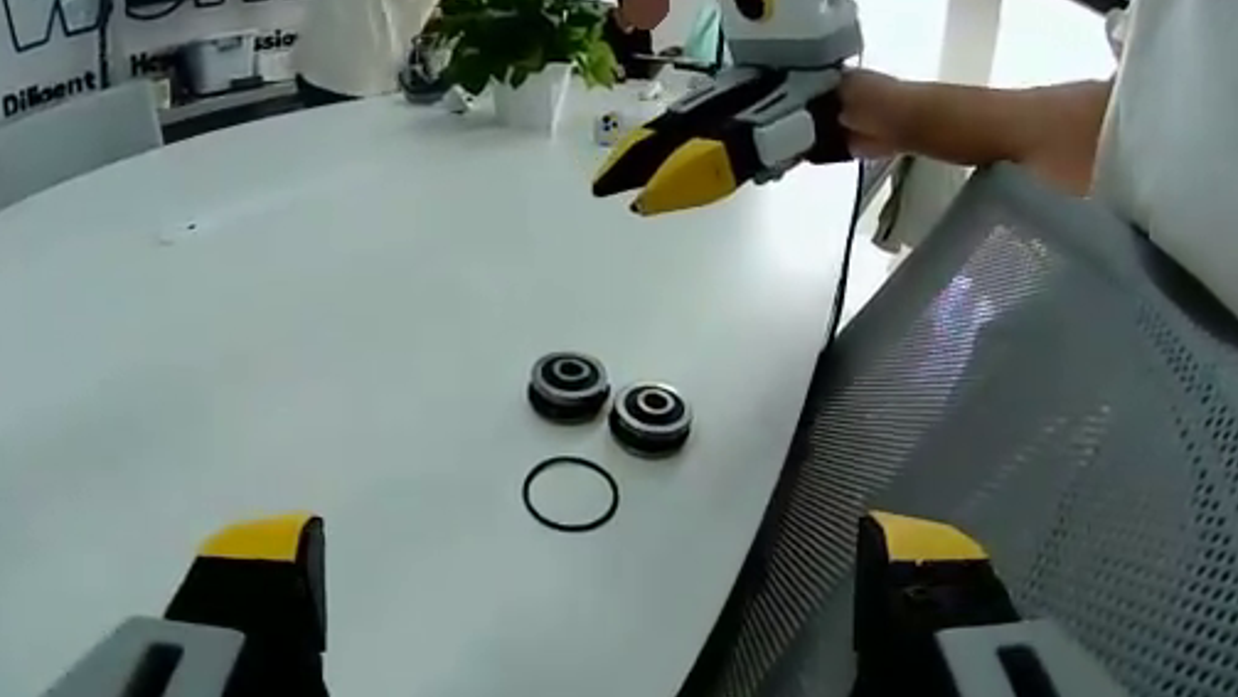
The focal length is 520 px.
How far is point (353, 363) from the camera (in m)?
0.288
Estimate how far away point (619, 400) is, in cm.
26.3
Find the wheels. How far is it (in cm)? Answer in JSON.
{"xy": [572, 385], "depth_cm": 26.9}
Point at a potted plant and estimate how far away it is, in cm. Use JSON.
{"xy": [508, 33], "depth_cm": 81.2}
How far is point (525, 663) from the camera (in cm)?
14.9
